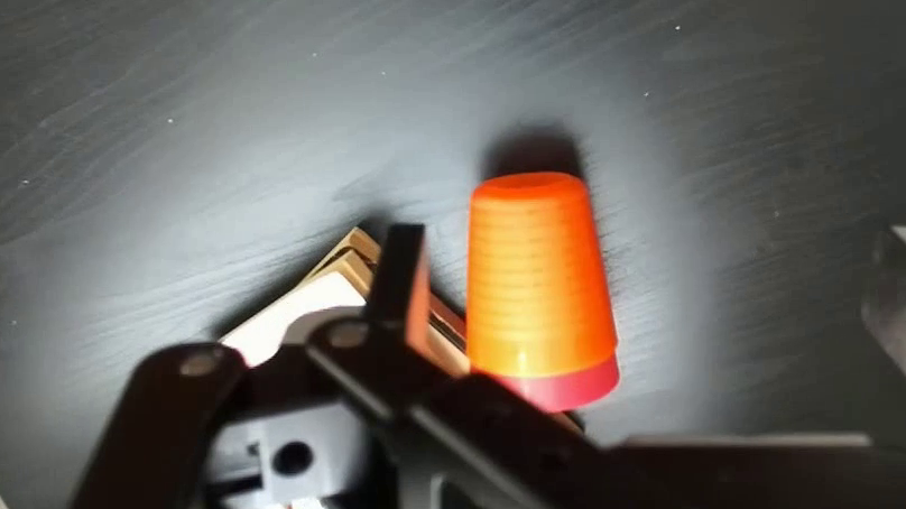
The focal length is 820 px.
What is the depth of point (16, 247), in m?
0.459
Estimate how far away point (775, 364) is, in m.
0.459
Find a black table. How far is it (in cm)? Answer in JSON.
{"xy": [104, 11], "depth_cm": 41.9}
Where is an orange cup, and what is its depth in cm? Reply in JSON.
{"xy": [541, 274], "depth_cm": 37.9}
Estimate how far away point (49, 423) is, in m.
0.489
